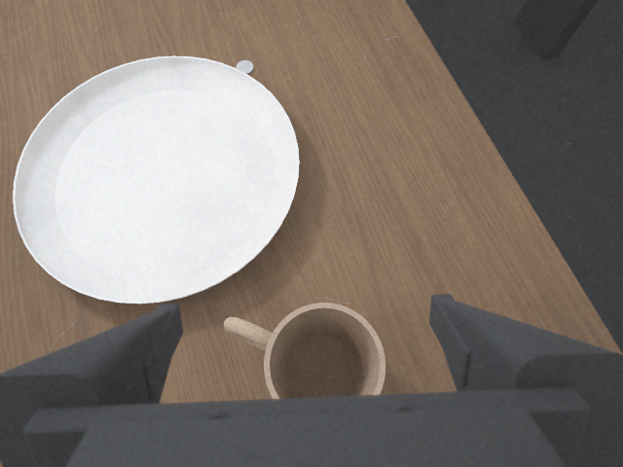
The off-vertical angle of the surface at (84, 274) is 58 degrees.
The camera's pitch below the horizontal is 68 degrees.
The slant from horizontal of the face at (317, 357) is 0 degrees.
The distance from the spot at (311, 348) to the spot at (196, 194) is 175 millimeters.
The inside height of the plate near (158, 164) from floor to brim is 22 millimeters.
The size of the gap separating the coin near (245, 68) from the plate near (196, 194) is 27 millimeters.
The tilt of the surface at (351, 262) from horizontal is 0 degrees.
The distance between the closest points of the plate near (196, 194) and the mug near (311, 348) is 39 millimeters.
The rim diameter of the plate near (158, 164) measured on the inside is 248 millimeters.
